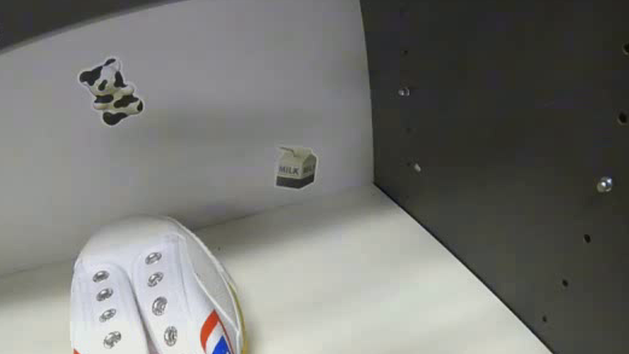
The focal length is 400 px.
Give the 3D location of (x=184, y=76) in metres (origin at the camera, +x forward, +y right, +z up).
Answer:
(0.259, -0.091, 0.084)

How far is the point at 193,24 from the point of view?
245 mm

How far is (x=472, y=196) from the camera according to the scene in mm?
230

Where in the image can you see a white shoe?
[153,318]

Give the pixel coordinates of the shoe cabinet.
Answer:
[517, 75]

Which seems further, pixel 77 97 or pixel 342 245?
pixel 342 245

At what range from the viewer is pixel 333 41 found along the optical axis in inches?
11.49

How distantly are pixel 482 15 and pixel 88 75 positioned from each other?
0.252 metres

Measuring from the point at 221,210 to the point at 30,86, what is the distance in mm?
196

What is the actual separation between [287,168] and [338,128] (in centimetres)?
5.9

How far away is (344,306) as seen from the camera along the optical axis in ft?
0.764

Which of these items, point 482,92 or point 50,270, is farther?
point 50,270

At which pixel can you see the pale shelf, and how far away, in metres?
[419, 330], 0.208 metres

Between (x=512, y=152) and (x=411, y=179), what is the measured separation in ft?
0.387

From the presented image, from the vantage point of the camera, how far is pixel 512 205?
0.643 feet

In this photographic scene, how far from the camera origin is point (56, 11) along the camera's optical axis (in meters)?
0.197

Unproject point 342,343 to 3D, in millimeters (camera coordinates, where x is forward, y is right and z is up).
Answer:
(204, 20, -108)

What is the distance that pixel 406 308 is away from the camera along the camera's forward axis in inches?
8.89

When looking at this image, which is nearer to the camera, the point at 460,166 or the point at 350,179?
the point at 460,166

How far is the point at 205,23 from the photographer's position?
248mm
